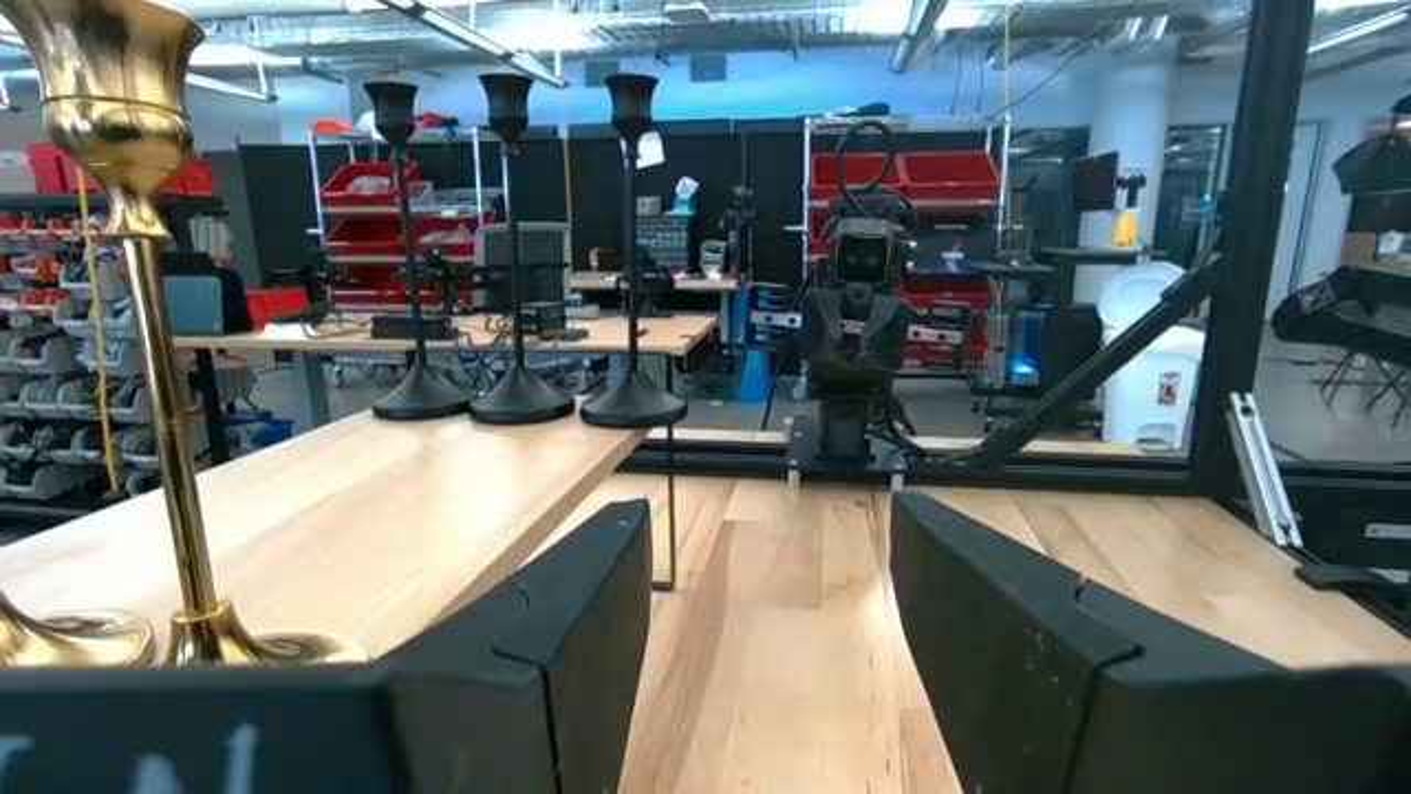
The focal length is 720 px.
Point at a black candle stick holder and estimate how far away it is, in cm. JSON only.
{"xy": [633, 404], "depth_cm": 43.3}
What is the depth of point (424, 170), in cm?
475.9
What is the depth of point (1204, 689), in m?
0.048
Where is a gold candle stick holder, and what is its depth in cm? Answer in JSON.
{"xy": [111, 45], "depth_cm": 13.5}
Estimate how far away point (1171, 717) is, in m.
0.051
